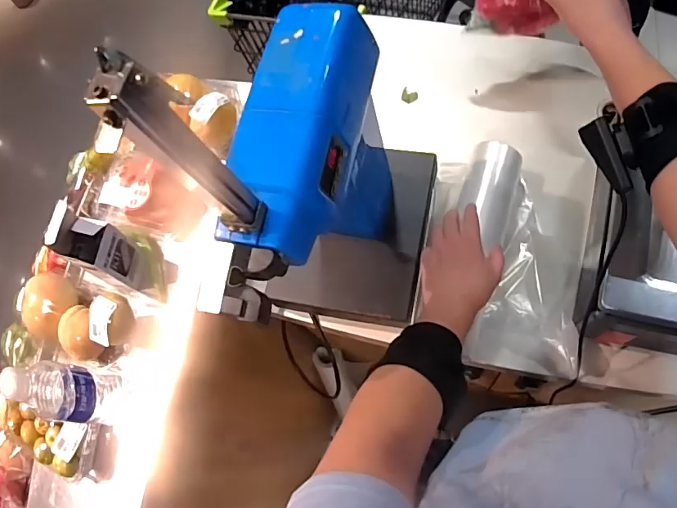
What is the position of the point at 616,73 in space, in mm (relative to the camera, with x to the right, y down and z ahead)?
(237, -158, 370)

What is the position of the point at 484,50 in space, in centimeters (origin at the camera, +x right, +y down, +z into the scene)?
(24.2, -34.9, 78.7)

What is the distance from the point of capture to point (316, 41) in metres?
0.42

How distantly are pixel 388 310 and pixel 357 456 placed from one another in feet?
0.95

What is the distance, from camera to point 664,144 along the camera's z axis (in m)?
0.33

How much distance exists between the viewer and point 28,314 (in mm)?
588

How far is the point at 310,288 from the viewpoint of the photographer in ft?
2.26

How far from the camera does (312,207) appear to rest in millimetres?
410

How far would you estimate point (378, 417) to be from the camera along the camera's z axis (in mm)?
401

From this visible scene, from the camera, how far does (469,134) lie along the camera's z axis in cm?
78.7

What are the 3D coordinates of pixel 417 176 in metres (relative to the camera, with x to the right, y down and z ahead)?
(0.110, -0.110, 0.701)

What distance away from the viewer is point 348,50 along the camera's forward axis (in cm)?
44.2

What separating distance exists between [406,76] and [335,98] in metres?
0.45

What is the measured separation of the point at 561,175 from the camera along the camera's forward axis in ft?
2.34

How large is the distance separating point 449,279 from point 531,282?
0.15m
